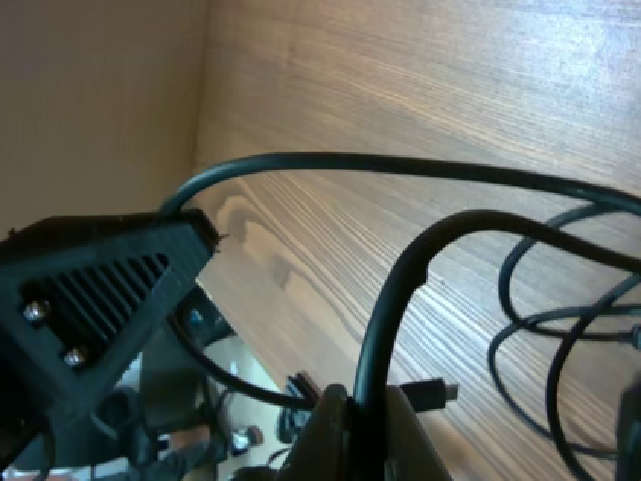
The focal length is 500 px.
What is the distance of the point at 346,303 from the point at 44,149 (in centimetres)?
50.5

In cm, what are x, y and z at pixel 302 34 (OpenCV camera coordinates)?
(-2.0, -23.6, 56.2)

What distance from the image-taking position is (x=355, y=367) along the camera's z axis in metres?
0.540

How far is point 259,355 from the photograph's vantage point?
726 mm

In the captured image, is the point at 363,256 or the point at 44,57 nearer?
the point at 363,256

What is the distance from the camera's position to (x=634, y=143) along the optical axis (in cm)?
28.3

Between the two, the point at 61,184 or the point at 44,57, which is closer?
the point at 44,57

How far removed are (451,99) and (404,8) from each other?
4.05 inches

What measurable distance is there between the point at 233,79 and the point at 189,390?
2.725 meters

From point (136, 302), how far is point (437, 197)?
29.7cm

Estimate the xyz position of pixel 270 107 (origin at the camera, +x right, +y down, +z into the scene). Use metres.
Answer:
(-0.062, -0.170, 0.635)

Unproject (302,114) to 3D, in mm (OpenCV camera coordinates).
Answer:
(-20, -147, 577)

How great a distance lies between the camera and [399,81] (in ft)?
1.452

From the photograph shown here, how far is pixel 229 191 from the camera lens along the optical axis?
755mm

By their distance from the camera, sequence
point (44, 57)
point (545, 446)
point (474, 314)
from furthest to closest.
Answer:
point (44, 57) → point (474, 314) → point (545, 446)

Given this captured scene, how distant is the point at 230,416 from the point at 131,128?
2422 mm

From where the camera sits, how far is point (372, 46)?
18.40 inches

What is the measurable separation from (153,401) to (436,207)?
9.634 feet

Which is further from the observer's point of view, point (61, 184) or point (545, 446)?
point (61, 184)

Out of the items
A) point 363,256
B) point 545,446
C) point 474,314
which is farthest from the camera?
point 363,256

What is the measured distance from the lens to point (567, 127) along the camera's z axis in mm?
316

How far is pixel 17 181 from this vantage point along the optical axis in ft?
2.424

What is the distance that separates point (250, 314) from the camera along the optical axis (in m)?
0.737
